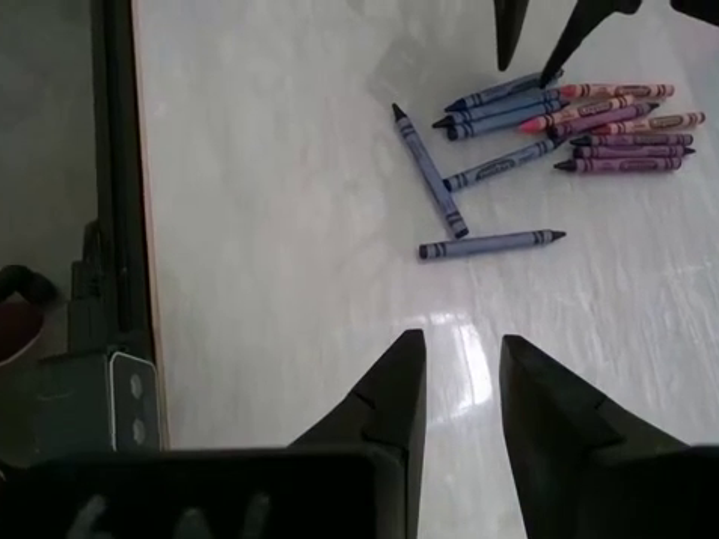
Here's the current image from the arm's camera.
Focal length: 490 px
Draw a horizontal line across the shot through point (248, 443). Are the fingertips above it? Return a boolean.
true
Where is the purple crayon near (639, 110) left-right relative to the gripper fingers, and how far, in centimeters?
14 centimeters right
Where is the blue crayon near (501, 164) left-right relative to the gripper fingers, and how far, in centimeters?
4 centimeters right
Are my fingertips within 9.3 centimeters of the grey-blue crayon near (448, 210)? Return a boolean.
false
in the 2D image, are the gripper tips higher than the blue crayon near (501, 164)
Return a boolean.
false
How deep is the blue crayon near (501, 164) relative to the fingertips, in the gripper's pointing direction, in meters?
0.21 meters
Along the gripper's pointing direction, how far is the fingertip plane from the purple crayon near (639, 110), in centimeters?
26 centimeters
